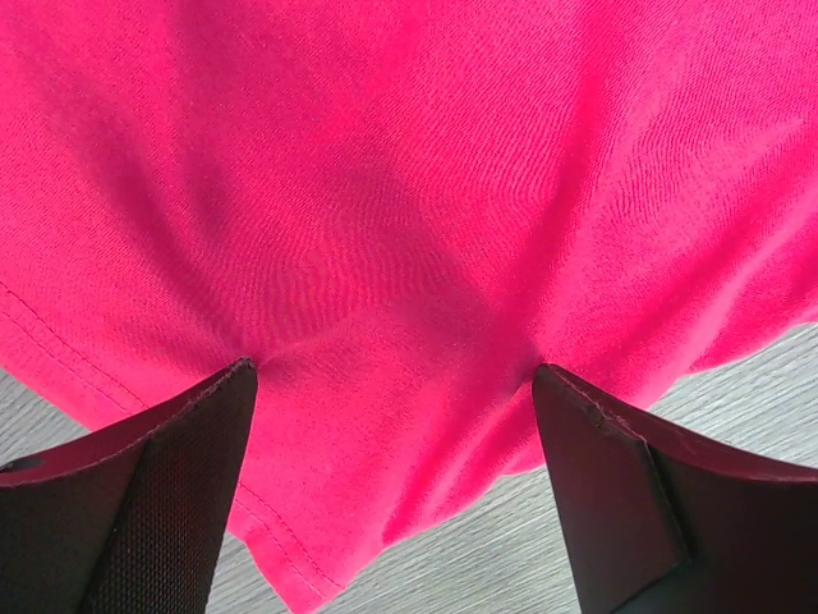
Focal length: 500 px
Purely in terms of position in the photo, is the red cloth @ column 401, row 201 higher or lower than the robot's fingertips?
higher
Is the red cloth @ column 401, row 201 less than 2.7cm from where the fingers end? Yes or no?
no
